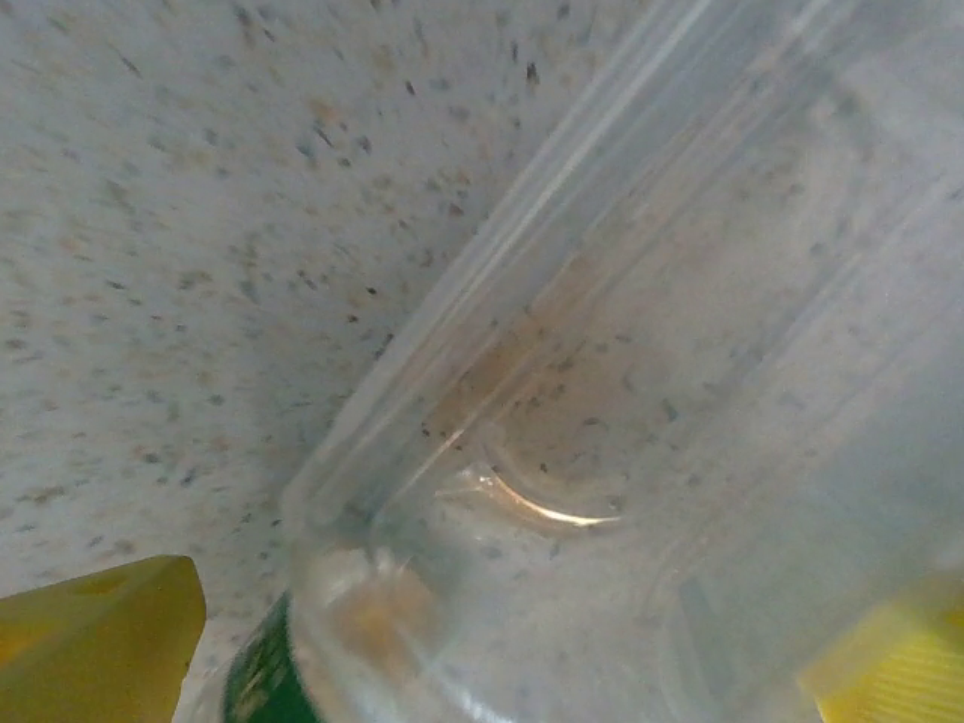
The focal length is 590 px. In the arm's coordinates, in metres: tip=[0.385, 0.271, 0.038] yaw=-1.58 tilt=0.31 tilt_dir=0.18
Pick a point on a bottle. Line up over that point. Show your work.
Bottle: pixel (648, 378)
Going straight down, the gripper lands at: (498, 529)
Gap right in the picture: about 0.027 m
Gap up in the picture: about 0.030 m
Picture right, in the arm's axes = (cos(yaw), sin(yaw)) = (cos(-1.58), sin(-1.58)) = (-0.009, -1.000)
Picture up, in the arm's axes = (-sin(yaw), cos(yaw)) = (1.000, -0.009)
Move = gap right * picture right + gap up * picture up = 0.027 * (-0.009, -1.000) + 0.030 * (1.000, -0.009) = (0.030, -0.027) m
Goal = tip + move = (0.385, 0.271) + (0.030, -0.027) = (0.415, 0.244) m
Distance to move = sqrt(0.030^2 + (-0.027)^2) = 0.040 m
Lined up to begin with (within 0.02 m)? 0.040 >= 0.02, so no
